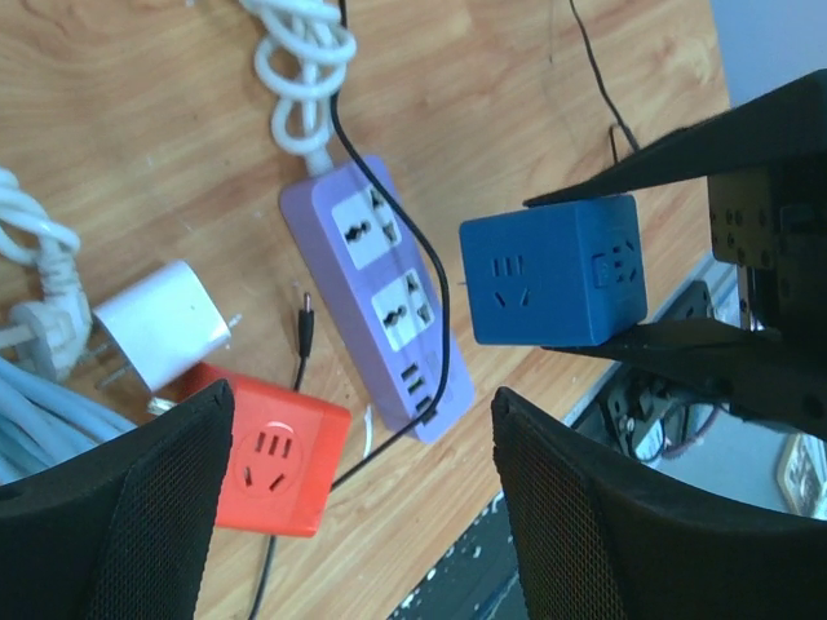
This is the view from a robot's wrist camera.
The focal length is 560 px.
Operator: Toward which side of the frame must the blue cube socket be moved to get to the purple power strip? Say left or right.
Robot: left
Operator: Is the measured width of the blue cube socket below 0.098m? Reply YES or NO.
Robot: YES
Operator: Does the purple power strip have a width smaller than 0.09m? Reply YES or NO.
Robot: YES
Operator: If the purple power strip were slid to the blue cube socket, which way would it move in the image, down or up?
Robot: up
